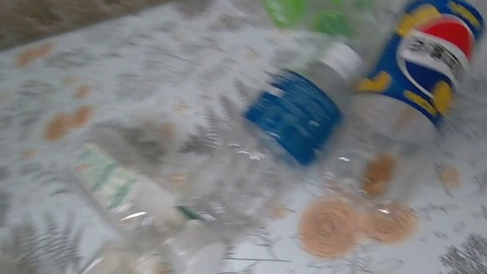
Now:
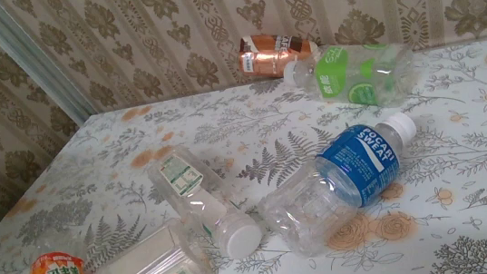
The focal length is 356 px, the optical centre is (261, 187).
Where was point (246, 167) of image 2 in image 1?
[189, 137]
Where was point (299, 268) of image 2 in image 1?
out of view
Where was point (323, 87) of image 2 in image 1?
[273, 13]
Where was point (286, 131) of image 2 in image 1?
[231, 78]
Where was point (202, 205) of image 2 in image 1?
[143, 220]
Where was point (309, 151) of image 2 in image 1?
hidden
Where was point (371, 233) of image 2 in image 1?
[360, 232]
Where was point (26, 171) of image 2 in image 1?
out of view
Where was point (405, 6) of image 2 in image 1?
out of view
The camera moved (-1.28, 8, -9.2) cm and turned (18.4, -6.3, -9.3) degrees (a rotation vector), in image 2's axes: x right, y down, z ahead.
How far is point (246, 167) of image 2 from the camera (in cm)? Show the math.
In image 1: (189, 137)
Lens distortion: small
With the camera's turn undone = (189, 137) rotated by (-18.4, 6.3, 9.3) degrees = (229, 244)
Parallax in y = 244 − 167 = 77 px
Pixels from centre = 244 − 187 = 57 px
Depth = (focal length × move down − pixels from centre × move ahead) / parallax = (356 × 8 − 57 × (-9.2)) / 77 = (2848 − (-524.4)) / 77 = 3372.4 / 77 = 43.8 cm
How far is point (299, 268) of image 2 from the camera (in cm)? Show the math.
In image 1: out of view, so can't triangulate
Depth by eye ≈ 31.6 cm
